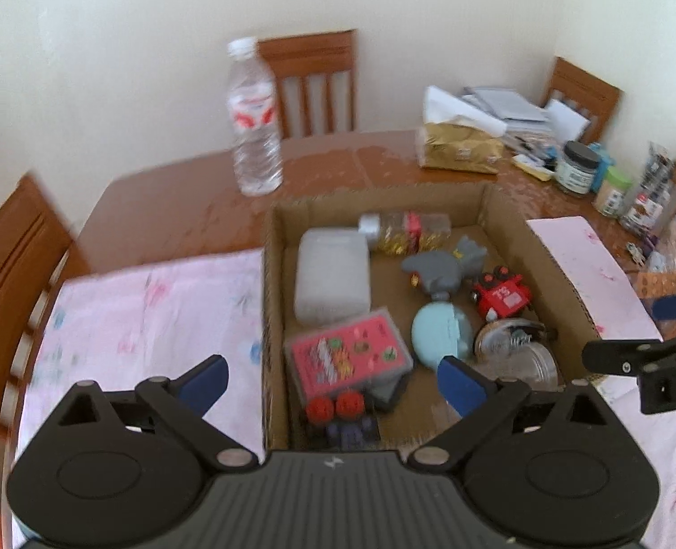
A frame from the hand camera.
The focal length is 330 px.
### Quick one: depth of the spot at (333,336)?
About 25.5 centimetres.

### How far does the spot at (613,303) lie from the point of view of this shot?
About 30.5 centimetres.

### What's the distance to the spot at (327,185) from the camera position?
About 47.0 centimetres.

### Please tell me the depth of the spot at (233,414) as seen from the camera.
About 24.9 centimetres.

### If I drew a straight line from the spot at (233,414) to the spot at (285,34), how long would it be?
About 113.8 centimetres.

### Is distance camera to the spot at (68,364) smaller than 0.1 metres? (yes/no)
No.

